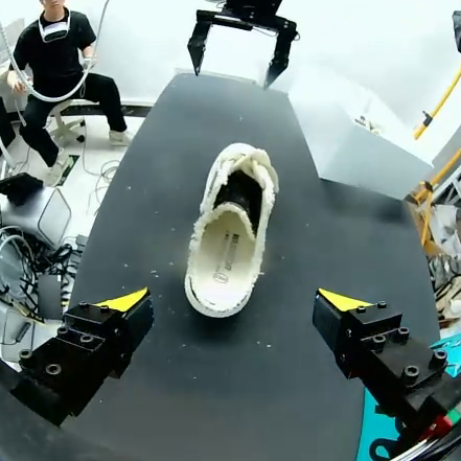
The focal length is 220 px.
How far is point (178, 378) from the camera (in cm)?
18.7
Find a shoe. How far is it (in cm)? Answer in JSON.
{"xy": [226, 251], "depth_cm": 25.7}
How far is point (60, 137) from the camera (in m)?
1.244
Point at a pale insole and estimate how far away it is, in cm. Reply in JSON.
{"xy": [221, 281], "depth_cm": 23.3}
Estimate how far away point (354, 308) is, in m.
0.076
